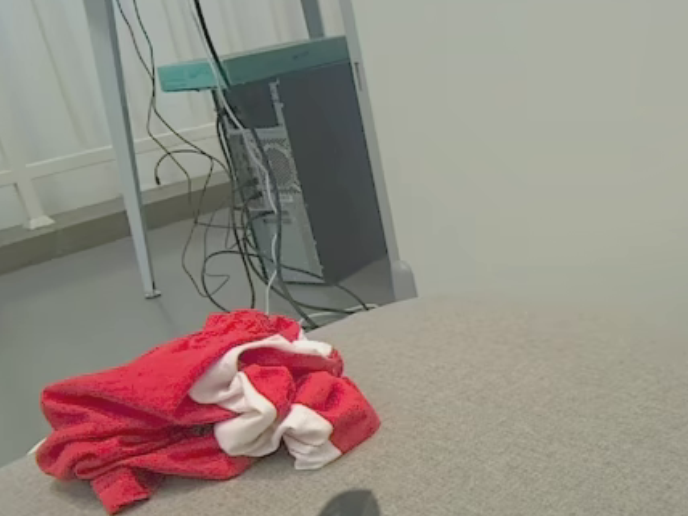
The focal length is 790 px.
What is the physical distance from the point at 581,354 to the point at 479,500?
0.17 metres

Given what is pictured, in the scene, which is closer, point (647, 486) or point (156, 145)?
point (647, 486)

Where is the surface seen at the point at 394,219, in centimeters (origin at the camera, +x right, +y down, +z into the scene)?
(7.0, -5.2, 114.4)

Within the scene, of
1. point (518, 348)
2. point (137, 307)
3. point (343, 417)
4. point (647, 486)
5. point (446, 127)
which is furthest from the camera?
point (137, 307)

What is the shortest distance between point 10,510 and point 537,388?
0.28 m

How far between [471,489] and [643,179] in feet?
1.83

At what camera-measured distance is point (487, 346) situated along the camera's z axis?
0.49 meters

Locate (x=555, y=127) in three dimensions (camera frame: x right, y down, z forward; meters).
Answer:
(0.224, -0.140, 0.872)

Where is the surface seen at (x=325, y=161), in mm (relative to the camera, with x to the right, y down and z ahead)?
(-33, -206, 1908)

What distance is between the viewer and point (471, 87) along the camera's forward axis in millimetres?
955

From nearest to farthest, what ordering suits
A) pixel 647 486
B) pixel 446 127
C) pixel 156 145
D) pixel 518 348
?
1. pixel 647 486
2. pixel 518 348
3. pixel 446 127
4. pixel 156 145

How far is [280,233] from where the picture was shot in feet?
6.07

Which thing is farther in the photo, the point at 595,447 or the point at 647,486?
the point at 595,447

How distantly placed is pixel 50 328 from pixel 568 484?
189.8 cm

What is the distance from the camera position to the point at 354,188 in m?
2.03

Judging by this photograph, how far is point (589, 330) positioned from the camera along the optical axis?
497mm

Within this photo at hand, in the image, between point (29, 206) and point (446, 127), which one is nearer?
point (446, 127)

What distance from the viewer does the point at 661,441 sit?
333 millimetres

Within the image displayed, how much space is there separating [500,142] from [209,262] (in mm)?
1479

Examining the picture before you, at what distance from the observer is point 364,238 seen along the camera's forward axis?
81.85 inches

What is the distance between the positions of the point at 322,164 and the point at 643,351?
149.0 centimetres

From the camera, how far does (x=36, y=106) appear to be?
9.094 feet

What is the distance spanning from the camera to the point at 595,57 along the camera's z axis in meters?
0.81
